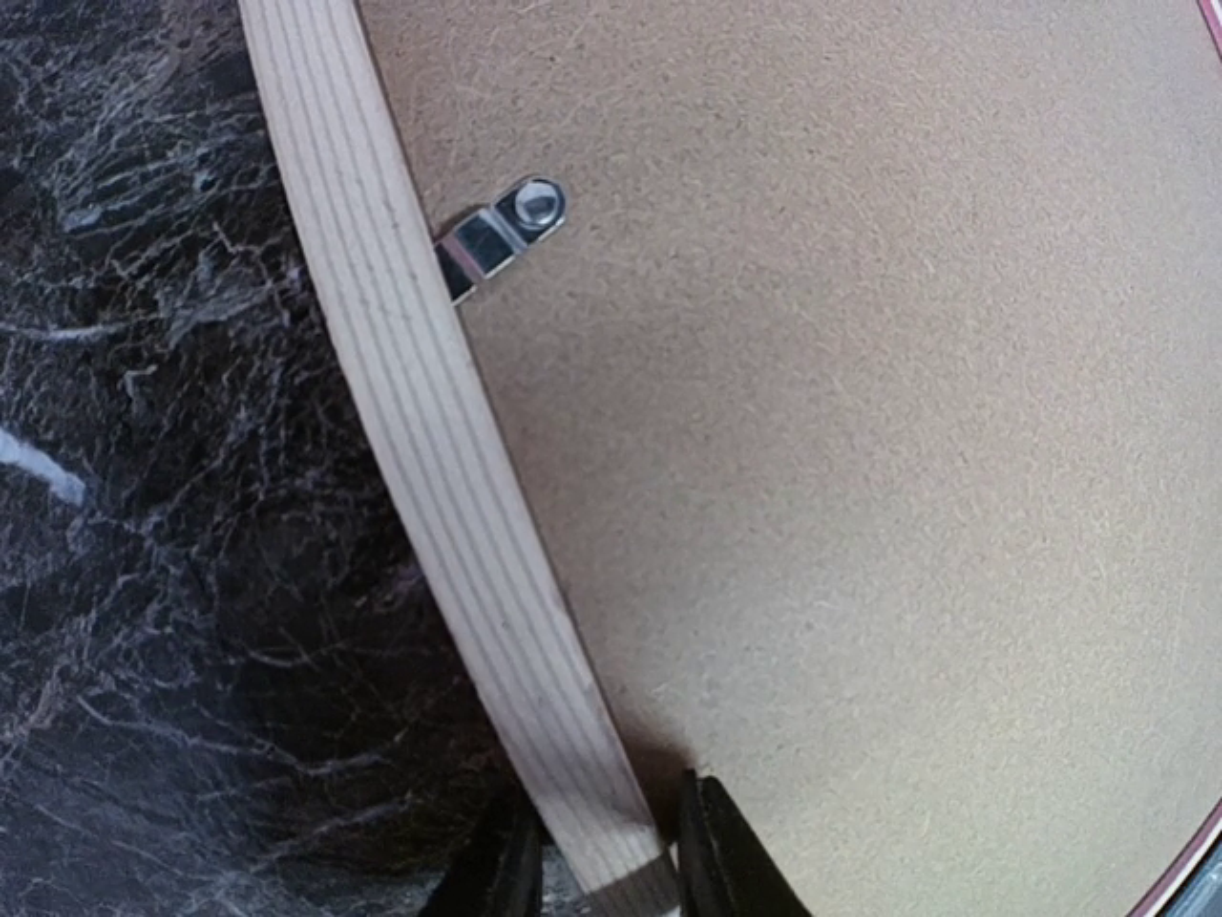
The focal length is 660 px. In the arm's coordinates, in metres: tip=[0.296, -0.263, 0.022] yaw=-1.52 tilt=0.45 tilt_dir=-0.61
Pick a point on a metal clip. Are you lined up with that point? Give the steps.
Metal clip: at (501, 226)
Going straight down, the gripper lands at: (610, 808)
Gap right in the image ≈ -0.014 m
Gap up in the image ≈ 0.086 m
Image right, in the arm's axes = (cos(yaw), sin(yaw)) = (cos(-1.52), sin(-1.52)) = (0.051, -0.999)
Image up, in the arm's axes = (-sin(yaw), cos(yaw)) = (0.999, 0.051)
Move = gap right × image right + gap up × image up = -0.014 × (0.051, -0.999) + 0.086 × (0.999, 0.051) = (0.085, 0.018) m
Target = tip + move = (0.296, -0.263) + (0.085, 0.018) = (0.381, -0.245) m
Distance to move = √(0.085² + 0.018²) = 0.087 m
Lined up (within 0.02 m)? 0.087 ≥ 0.02, so no
